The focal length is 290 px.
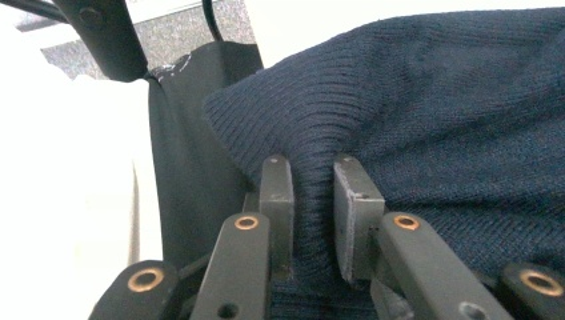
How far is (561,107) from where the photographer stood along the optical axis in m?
0.124

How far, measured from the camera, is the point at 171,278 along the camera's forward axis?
58 millimetres

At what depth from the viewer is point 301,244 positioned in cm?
9.4

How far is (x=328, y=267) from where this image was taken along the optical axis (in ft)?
0.309

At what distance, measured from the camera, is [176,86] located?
0.867 ft

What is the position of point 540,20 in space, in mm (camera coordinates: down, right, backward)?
(-65, 121, -134)

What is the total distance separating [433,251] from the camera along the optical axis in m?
0.062

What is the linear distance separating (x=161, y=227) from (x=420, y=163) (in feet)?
0.591

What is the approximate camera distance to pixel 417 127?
121 millimetres

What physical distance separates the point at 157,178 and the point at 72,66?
3.477 feet

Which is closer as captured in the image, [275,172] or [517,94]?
[275,172]

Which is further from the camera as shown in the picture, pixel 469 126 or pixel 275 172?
pixel 469 126

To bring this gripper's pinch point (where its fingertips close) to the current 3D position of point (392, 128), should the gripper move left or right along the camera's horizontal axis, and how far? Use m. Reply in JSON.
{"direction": "right", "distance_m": 0.039}

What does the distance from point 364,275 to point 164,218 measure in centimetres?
17.4

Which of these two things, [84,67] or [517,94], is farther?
[84,67]

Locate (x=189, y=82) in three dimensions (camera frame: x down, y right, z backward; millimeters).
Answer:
(-72, -83, -264)

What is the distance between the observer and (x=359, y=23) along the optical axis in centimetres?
15.7

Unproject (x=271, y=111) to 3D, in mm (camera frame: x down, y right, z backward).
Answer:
(-21, -4, -123)

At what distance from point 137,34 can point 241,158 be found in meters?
1.124

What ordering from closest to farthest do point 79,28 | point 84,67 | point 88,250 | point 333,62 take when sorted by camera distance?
point 333,62, point 88,250, point 79,28, point 84,67

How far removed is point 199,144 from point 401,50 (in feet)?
0.543

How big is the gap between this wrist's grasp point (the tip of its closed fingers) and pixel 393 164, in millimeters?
42

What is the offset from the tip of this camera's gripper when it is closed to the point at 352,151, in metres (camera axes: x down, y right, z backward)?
(-0.012, 0.021, -0.010)

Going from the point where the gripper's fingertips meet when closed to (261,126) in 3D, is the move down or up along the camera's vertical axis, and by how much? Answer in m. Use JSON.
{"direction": "up", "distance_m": 0.023}

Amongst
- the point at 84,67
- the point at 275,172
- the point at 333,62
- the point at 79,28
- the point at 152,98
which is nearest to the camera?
the point at 275,172

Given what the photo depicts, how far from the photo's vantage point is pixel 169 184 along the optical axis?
22.6 centimetres

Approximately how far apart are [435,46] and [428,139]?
0.152 feet
